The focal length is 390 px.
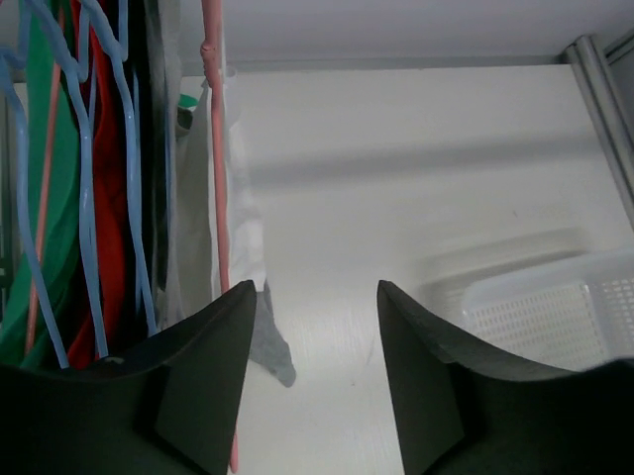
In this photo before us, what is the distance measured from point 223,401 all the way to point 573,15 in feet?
2.880

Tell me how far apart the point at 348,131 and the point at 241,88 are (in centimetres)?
18.5

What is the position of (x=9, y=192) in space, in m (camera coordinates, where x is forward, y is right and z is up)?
(0.500, -0.403, 0.066)

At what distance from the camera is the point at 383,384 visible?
0.566 m

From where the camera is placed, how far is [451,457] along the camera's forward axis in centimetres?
7.1

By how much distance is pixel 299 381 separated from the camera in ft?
1.782

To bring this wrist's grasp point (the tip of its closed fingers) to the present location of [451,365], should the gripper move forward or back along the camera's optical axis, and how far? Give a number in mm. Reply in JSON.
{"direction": "back", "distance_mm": 79}

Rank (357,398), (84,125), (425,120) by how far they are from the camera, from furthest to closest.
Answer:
(425,120)
(357,398)
(84,125)

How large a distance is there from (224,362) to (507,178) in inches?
27.72

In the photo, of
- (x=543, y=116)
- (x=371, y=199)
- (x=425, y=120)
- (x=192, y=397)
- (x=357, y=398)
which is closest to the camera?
(x=192, y=397)

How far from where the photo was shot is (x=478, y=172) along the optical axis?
67.8 cm

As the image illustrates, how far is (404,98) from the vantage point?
2.228ft

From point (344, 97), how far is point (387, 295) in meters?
0.586

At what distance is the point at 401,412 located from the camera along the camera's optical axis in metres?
0.112

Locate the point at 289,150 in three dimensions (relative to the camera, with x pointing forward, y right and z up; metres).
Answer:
(0.612, -0.046, 0.146)

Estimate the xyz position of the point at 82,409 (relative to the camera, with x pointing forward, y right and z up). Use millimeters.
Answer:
(48, -29, -21)

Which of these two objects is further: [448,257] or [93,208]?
[448,257]

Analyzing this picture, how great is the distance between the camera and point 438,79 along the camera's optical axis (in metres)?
0.703

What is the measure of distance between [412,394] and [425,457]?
0.048 feet

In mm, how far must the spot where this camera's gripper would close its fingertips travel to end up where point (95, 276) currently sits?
193

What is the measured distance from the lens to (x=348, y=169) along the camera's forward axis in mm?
626

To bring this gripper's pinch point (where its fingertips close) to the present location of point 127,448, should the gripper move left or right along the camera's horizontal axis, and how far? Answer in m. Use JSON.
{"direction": "left", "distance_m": 0.027}

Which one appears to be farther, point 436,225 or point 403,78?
point 403,78

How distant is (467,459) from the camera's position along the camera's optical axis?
0.066 meters

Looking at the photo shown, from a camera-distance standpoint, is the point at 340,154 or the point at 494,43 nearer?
the point at 340,154

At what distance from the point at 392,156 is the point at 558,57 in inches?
18.47

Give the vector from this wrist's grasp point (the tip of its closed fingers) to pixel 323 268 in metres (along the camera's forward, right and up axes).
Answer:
(0.434, 0.008, -0.021)
